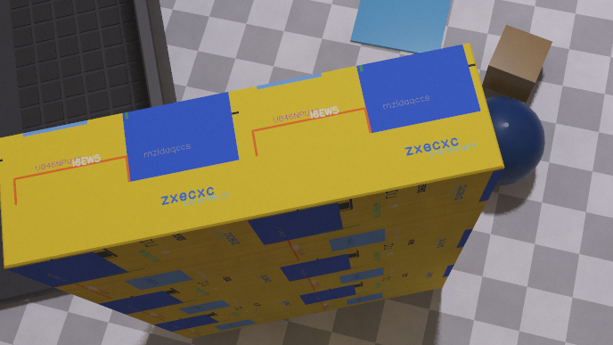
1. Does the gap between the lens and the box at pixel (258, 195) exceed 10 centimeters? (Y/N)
Y
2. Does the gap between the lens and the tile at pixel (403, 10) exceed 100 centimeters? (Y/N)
N
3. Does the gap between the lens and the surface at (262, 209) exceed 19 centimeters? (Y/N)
Y
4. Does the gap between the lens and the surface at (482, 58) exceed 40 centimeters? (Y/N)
Y
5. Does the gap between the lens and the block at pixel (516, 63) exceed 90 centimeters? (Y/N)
N
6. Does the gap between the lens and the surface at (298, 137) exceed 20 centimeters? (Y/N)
Y
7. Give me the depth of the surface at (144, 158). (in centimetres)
29.3 centimeters
